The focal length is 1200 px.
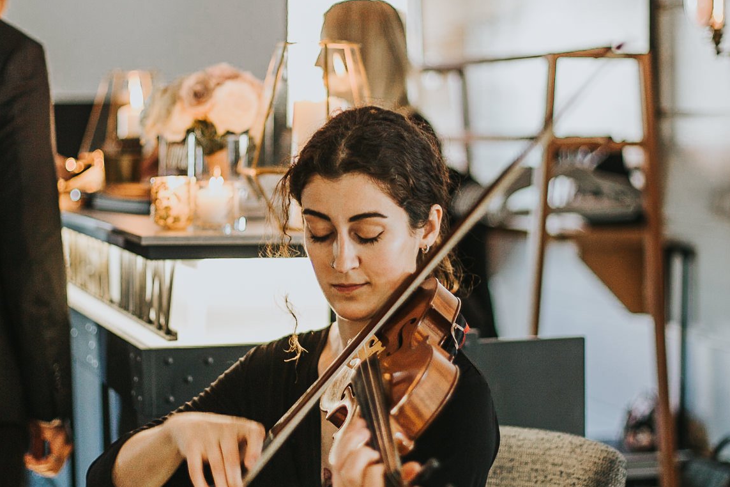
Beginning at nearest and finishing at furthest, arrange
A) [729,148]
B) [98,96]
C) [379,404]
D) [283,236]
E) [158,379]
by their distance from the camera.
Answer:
[379,404]
[283,236]
[158,379]
[729,148]
[98,96]

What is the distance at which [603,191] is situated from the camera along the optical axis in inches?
125

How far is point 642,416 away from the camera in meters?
3.41

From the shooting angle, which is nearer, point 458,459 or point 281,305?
point 458,459

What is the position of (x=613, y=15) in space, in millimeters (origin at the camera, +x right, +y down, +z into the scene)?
(745, -683, 3632)

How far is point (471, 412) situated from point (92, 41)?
328 cm

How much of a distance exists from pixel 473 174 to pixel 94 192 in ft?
6.30

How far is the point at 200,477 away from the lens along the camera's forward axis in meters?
1.14

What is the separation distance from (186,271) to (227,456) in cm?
98

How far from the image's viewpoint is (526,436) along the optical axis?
4.76ft

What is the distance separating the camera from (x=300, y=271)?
2.14 m

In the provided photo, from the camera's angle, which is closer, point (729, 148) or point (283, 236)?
point (283, 236)

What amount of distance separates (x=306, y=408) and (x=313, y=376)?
0.60 ft

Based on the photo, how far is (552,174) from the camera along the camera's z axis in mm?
3134

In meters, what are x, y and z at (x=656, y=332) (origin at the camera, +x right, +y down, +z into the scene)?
(0.73, 0.22, 3.00)

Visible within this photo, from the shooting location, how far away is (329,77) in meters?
2.15

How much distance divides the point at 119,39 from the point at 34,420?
8.06ft

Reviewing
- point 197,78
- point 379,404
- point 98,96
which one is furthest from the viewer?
point 98,96

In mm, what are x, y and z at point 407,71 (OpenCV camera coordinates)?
(91, -364, 2567)

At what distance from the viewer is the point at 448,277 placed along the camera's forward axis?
1.44 m

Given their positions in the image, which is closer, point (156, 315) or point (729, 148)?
point (156, 315)

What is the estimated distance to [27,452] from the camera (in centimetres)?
194

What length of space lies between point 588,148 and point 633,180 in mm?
262
